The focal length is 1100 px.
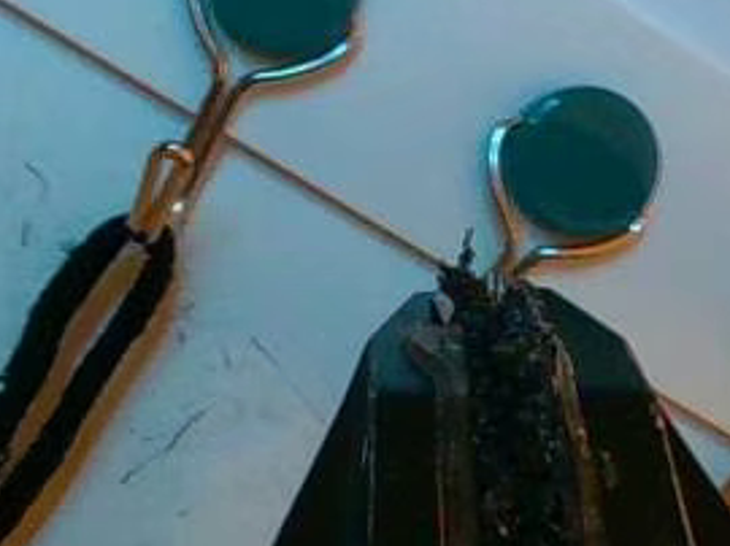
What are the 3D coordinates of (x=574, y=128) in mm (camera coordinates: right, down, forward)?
(26, -18, 135)

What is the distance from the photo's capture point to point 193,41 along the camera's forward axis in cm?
13.3

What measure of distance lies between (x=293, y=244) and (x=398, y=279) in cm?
1.4

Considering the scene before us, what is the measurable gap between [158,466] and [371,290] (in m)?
0.034

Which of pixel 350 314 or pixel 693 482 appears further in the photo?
pixel 350 314

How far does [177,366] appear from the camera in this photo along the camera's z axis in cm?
13.6

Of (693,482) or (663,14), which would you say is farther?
(663,14)

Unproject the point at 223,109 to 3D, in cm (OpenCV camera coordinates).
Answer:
(-1.7, -2.0, 13.3)

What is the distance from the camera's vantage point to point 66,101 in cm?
13.4

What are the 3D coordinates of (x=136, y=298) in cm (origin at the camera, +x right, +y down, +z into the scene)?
(-2.7, 0.3, 13.1)

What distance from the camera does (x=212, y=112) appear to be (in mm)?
133

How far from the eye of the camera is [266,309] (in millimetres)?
137

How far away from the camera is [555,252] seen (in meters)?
0.136

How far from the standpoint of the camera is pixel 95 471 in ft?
0.445

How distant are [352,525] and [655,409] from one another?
0.027m

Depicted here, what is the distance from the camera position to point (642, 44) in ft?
0.461

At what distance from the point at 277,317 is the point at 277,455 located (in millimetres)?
17

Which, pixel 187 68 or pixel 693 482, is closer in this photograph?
pixel 693 482

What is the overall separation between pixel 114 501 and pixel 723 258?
0.082 meters

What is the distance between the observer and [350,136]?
13.6 centimetres
